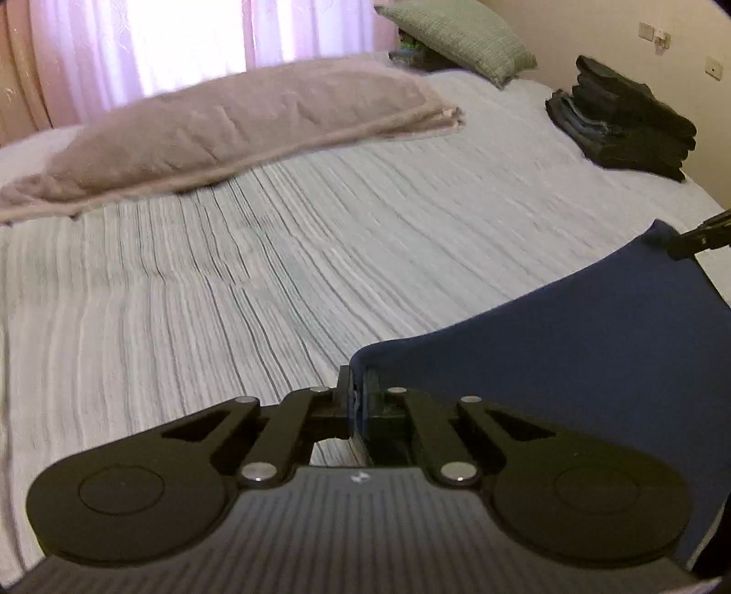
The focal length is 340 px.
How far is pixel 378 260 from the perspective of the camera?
0.301 m

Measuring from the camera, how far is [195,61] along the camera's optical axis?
112.9 cm

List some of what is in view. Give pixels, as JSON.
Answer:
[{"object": "navy garment", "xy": [570, 365]}]

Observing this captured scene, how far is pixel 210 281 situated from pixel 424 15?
3.222 ft

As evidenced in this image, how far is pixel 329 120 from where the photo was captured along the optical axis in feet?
1.467

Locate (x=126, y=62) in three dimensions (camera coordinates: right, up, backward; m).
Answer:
(-1.023, 1.023, -0.914)

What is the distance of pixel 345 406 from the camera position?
0.341 ft

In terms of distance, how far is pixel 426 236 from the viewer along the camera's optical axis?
32.7 cm

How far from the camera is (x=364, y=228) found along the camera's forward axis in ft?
1.098

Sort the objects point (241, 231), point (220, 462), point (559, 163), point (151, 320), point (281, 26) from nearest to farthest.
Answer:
point (220, 462)
point (151, 320)
point (241, 231)
point (559, 163)
point (281, 26)

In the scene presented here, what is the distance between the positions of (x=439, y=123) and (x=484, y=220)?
0.871 ft

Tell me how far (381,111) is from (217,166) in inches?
10.11

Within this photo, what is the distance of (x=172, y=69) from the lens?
108.6 cm

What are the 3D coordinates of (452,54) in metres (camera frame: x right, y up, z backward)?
(0.250, 0.707, -0.771)

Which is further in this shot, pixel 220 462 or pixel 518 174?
pixel 518 174

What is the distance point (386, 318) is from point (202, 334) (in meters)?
0.135

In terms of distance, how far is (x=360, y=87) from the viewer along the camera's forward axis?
466 mm

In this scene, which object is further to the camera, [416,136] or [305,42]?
[305,42]
